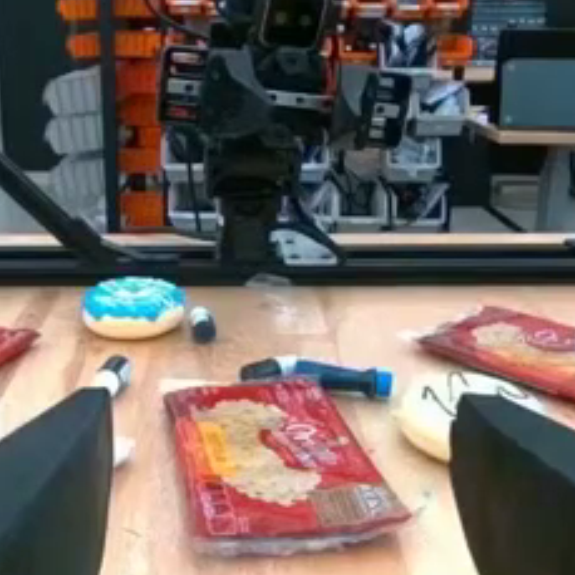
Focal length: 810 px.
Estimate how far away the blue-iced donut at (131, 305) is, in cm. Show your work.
True span ≈ 7.9 cm
Edges: (84, 307), (184, 307)
Apparent span = 184 − 84 = 100 px
Depth = focal length × true span ÷ apparent span = 810 × 7.9 ÷ 100 = 64.0 cm
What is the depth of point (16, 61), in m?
3.86
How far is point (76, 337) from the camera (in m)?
0.65
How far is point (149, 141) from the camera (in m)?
2.68
